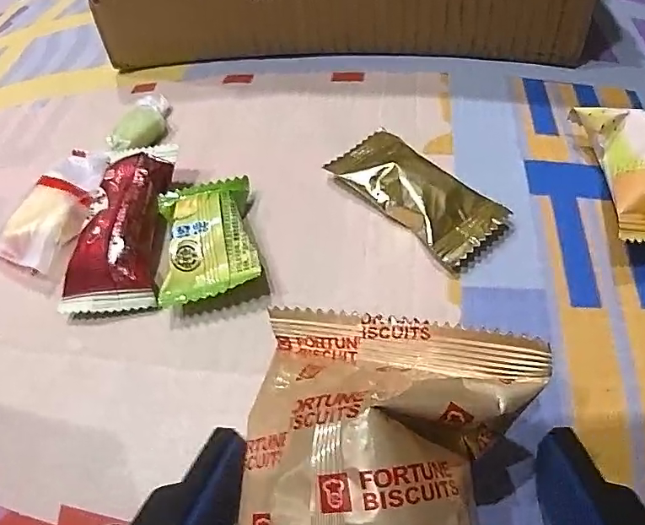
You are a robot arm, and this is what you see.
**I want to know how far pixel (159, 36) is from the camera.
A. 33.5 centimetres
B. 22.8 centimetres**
B

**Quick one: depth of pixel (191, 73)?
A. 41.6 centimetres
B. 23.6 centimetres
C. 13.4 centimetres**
B

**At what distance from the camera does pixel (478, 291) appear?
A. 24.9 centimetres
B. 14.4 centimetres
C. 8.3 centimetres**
B

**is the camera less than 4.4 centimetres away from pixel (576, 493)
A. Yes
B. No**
B

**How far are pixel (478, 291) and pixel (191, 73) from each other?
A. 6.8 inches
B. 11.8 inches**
A

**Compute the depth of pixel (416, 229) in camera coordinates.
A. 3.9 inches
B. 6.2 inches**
B

